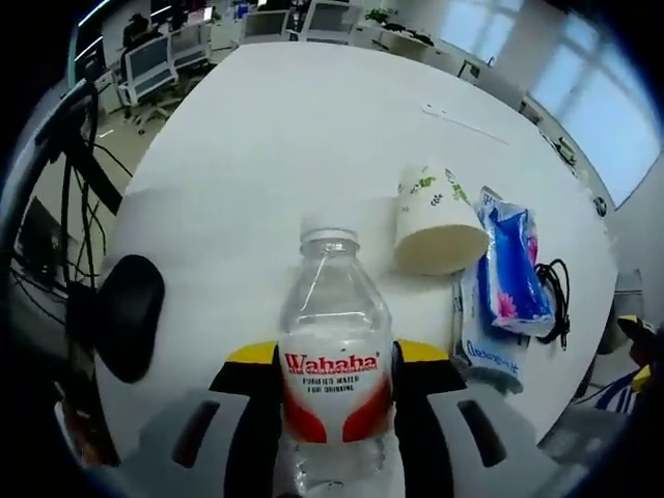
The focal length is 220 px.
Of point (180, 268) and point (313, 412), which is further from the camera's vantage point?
point (180, 268)

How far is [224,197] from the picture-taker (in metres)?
0.18

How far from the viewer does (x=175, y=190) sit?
170 mm

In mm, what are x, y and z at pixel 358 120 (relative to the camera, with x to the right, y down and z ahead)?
(27, -176, 269)

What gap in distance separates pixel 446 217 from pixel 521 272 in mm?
118

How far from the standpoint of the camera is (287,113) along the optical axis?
25.4 centimetres

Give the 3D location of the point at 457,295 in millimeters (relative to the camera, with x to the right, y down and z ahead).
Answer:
(99, 40, 162)

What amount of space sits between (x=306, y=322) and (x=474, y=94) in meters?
0.99

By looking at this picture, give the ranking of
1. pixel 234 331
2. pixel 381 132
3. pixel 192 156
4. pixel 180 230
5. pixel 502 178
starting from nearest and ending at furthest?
pixel 234 331, pixel 180 230, pixel 192 156, pixel 381 132, pixel 502 178

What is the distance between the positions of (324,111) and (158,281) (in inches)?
11.27

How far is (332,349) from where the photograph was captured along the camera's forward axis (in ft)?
0.25

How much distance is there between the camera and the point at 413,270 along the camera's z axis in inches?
6.59

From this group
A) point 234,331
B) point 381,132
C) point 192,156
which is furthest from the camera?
point 381,132

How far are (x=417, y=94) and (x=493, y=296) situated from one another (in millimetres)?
452

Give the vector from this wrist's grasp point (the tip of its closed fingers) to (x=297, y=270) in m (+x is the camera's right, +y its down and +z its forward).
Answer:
(-0.028, -0.034, 0.033)

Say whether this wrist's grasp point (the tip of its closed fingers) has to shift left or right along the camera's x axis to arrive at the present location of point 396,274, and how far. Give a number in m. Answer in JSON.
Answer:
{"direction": "right", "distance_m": 0.049}

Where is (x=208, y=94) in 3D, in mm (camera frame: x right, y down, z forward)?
(-235, -274, 269)

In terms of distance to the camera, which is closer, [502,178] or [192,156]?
[192,156]

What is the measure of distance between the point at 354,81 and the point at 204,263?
43.1cm

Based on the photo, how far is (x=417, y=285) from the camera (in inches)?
6.62

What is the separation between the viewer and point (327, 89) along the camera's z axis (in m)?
0.31

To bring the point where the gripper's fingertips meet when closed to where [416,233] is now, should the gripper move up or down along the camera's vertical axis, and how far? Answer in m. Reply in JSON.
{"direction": "up", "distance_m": 0.059}

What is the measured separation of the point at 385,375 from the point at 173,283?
6.23 inches

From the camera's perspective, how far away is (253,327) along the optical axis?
133 millimetres

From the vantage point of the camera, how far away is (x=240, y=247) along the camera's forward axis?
157 mm

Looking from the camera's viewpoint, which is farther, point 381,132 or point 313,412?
point 381,132

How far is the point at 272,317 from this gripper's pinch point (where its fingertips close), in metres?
0.04
